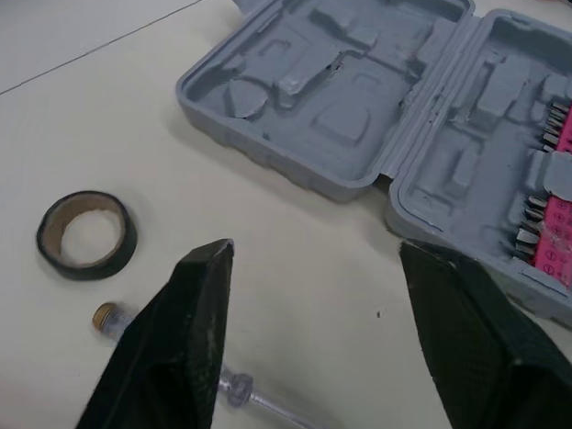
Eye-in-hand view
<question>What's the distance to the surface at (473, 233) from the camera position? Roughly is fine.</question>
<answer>About 18 cm</answer>
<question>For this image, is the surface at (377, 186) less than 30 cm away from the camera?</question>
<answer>Yes</answer>
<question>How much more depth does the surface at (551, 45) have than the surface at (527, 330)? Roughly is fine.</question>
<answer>About 18 cm</answer>
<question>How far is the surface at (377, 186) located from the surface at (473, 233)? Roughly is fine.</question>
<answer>About 5 cm</answer>
